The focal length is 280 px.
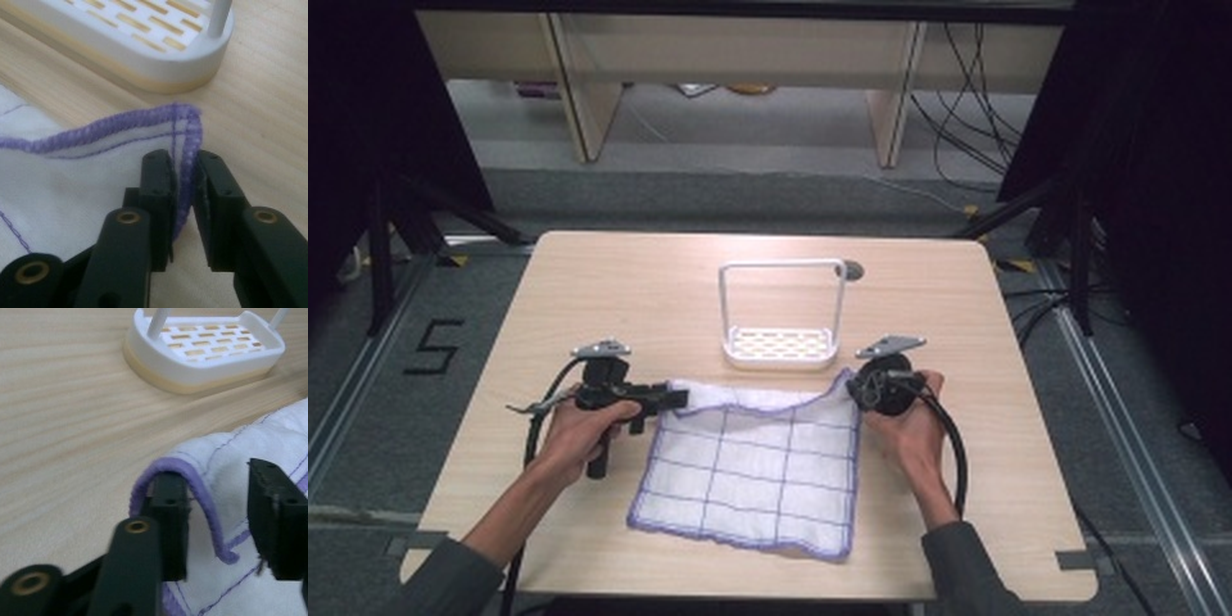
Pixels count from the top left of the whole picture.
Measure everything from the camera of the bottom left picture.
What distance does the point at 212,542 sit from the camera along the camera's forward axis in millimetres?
114

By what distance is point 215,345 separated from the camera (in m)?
0.23

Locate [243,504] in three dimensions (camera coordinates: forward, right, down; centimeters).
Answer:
(13.1, 4.3, 2.1)

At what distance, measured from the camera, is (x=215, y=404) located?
202mm

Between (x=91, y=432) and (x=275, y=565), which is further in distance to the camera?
(x=91, y=432)

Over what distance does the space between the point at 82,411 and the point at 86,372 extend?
32 millimetres

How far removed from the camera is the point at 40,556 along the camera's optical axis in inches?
4.37

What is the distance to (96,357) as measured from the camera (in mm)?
186

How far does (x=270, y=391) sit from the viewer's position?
0.799ft

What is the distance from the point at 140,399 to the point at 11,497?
9.2 centimetres

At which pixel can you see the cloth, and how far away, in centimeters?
(284, 445), 17.5 centimeters

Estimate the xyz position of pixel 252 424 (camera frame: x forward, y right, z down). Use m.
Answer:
(0.202, 0.074, -0.029)

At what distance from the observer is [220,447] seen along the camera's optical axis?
13.9 centimetres

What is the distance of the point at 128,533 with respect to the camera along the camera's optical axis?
0.223 ft

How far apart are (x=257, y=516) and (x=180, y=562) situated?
30 mm

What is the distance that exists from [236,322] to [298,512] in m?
0.26

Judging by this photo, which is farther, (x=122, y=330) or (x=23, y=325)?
(x=122, y=330)

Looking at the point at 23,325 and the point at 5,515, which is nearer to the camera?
the point at 5,515
